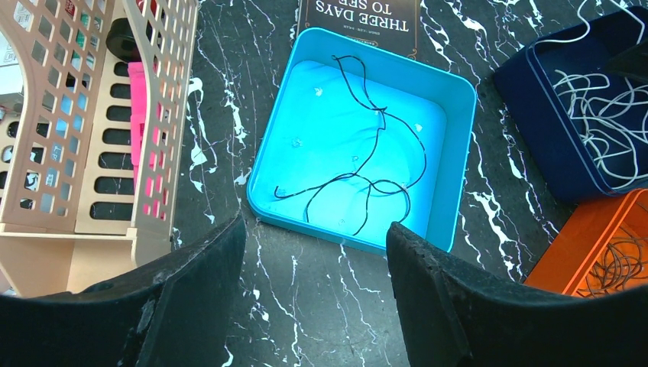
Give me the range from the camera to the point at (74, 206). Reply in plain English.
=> 28.8 cm.
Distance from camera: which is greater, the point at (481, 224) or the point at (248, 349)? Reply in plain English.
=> I think the point at (481, 224).
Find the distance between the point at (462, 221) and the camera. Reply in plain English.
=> 35.4 cm or so.
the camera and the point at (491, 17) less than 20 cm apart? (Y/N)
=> N
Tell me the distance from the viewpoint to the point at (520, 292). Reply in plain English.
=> 6.9 cm.
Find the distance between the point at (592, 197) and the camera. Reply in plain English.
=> Approximately 34.3 cm.
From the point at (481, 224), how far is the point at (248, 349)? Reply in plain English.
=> My estimate is 26.9 cm.
